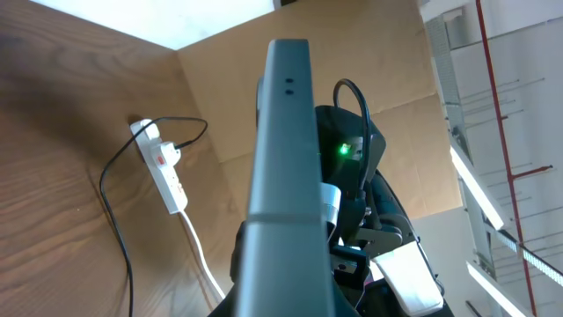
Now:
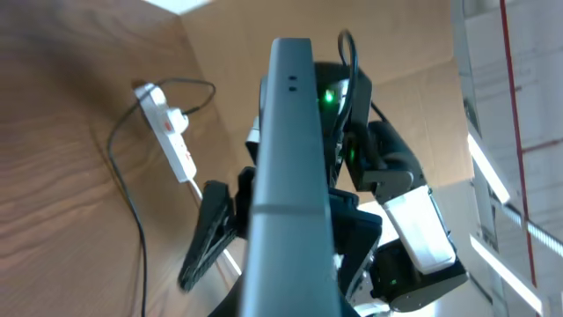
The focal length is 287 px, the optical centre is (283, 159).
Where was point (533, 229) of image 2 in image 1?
[529, 256]
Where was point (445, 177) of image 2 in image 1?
[435, 206]
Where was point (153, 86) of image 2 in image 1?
[148, 122]
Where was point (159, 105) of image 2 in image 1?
[153, 139]
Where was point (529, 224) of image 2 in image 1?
[524, 252]
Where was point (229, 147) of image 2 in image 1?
[221, 176]
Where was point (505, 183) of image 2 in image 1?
[497, 209]
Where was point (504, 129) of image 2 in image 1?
[494, 156]
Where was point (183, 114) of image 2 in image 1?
[176, 147]
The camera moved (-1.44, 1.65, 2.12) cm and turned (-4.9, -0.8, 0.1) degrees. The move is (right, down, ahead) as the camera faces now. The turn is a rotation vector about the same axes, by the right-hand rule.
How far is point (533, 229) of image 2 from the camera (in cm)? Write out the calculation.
Same point in image 1: (529, 256)
Lens distortion: small
With the camera's turn undone = (529, 256) rotated by (4.9, 0.8, -0.1) degrees = (530, 230)
Disparity in x = 530 - 533 = -3 px, too small to triangulate
Estimated depth ≈ 307.2 cm
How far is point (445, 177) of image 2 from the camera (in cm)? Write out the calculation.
Same point in image 1: (435, 206)
Lens distortion: small
With the camera's turn undone = (435, 206) rotated by (4.9, 0.8, -0.1) degrees = (439, 181)
Disparity in x = 439 - 445 = -6 px, too small to triangulate
Estimated depth ≈ 98.8 cm
